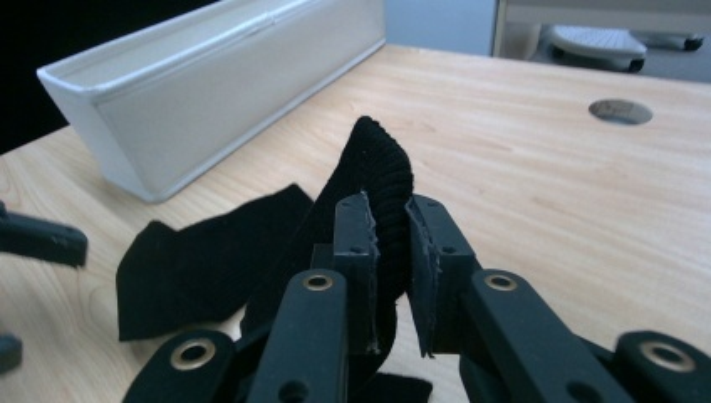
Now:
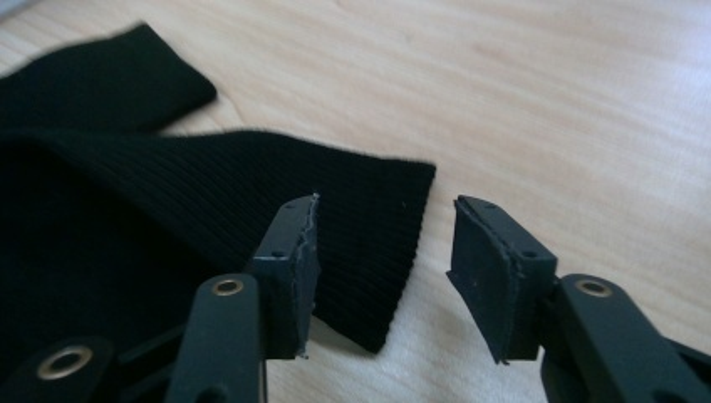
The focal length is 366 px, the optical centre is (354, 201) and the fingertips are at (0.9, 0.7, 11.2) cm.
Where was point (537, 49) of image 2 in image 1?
[583, 200]
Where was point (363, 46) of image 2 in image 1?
[447, 198]
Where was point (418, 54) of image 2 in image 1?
[489, 205]
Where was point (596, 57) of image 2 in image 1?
[633, 207]
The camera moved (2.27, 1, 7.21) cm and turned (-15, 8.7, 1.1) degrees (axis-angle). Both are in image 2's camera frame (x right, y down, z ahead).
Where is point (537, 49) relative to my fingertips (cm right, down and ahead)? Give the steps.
Same point in image 1: (583, 200)
Lens distortion: small
Without the rotation = (583, 200) rotated by (15, -8.7, -1.1) degrees = (517, 102)
Parallax in y = 102 − 49 = 53 px
Pixels from centre = 102 − 201 = -99 px
Depth = (focal length × move down − pixels from centre × move ahead) ÷ parallax = (366 × 1 − (-99) × 7.21) ÷ 53 = (366 − (-713.79)) ÷ 53 = 1079.79 ÷ 53 = 20.4 cm
Right of the camera = (x − centre x) × depth ÷ focal length = (537 − 354) × 20.4 ÷ 366 = 10.2 cm
Down from the camera = (y − centre y) × depth ÷ focal length = (49 − 201) × 20.4 ÷ 366 = -8.5 cm
Offset = (right, down, depth) − fingertips = (10.2, -8.5, 20.4) − (0.9, 0.7, 11.2) = (9.3, -9.2, 9.2) cm
Between the fingers? no
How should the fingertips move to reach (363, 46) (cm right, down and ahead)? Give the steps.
Same point in image 1: (447, 198)
Lens distortion: small
Without the rotation = (447, 198) rotated by (15, -8.7, -1.1) degrees = (391, 100)
Parallax in y = 100 − 46 = 54 px
Pixels from centre = 100 − 201 = -101 px
Depth = (focal length × move down − pixels from centre × move ahead) ÷ parallax = (366 × 1 − (-101) × 7.21) ÷ 54 = (366 − (-728.21)) ÷ 54 = 1094.21 ÷ 54 = 20.3 cm
Right of the camera = (x − centre x) × depth ÷ focal length = (363 − 354) × 20.3 ÷ 366 = 0.5 cm
Down from the camera = (y − centre y) × depth ÷ focal length = (46 − 201) × 20.3 ÷ 366 = -8.6 cm
Offset = (right, down, depth) − fingertips = (0.5, -8.6, 20.3) − (0.9, 0.7, 11.2) = (-0.4, -9.3, 9.1) cm
Between the fingers? no
